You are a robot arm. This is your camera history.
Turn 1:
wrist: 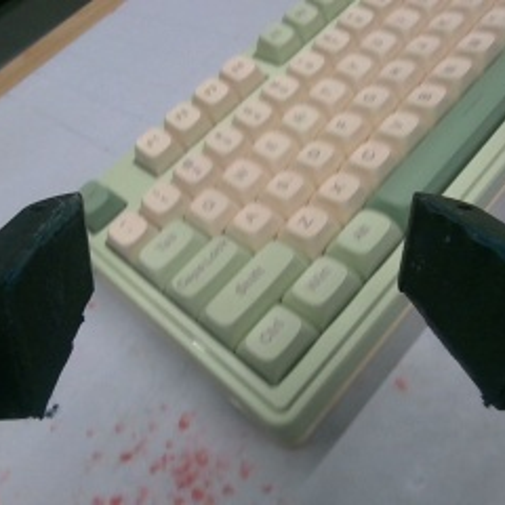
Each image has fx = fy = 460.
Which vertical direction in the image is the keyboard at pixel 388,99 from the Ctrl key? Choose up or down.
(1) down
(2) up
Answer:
(2)
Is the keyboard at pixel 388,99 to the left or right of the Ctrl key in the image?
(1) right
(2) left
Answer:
(1)
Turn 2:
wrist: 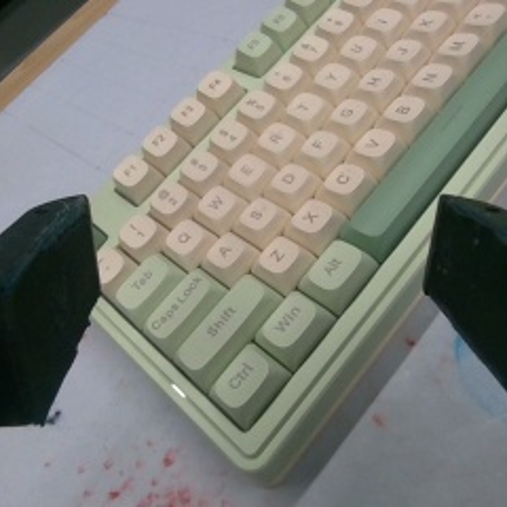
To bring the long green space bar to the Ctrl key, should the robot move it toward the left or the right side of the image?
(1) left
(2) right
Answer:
(1)
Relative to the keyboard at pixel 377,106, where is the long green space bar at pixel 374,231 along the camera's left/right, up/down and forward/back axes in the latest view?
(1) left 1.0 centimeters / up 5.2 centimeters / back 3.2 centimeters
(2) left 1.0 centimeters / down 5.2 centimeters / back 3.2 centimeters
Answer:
(2)
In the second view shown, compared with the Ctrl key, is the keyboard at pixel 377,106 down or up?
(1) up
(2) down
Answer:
(1)
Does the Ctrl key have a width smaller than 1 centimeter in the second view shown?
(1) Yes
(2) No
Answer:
(2)
